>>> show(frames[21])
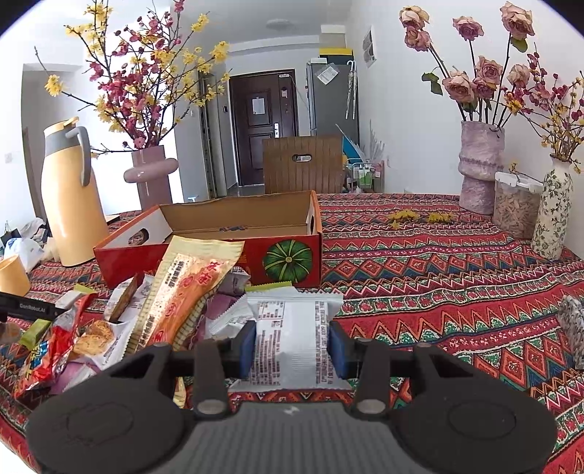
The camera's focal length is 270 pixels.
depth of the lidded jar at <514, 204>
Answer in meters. Roughly 0.407 m.
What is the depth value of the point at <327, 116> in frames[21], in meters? Roughly 2.733 m.
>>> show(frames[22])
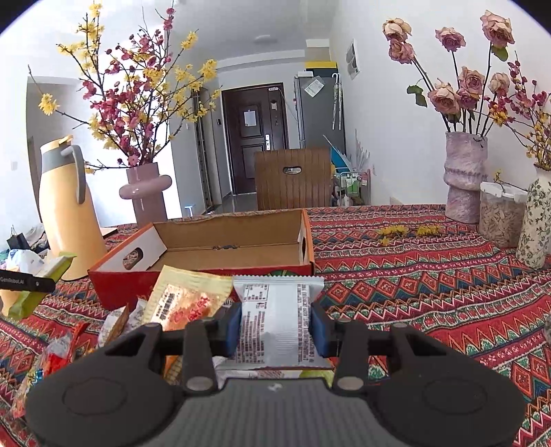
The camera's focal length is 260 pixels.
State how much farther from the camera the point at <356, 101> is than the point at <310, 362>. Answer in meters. Roughly 1.925 m.
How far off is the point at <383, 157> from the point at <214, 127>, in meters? Roughly 3.086 m.
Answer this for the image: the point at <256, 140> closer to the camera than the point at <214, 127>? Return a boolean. False
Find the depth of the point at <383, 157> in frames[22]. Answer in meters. Roughly 1.581 m.
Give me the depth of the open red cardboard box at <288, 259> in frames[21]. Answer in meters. Roughly 0.310 m.
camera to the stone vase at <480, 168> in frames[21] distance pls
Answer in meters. Roughly 0.515 m.
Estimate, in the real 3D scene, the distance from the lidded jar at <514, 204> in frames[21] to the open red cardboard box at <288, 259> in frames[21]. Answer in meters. Roughly 0.483 m.
